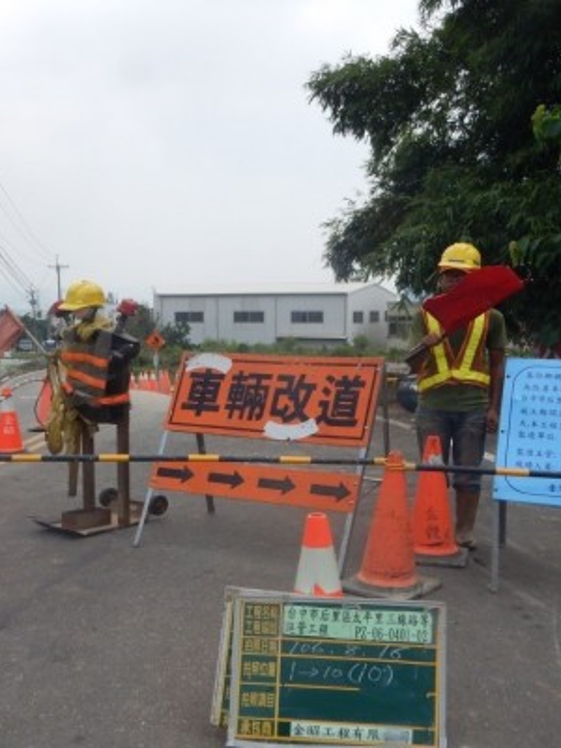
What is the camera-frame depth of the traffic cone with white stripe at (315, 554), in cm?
377.6
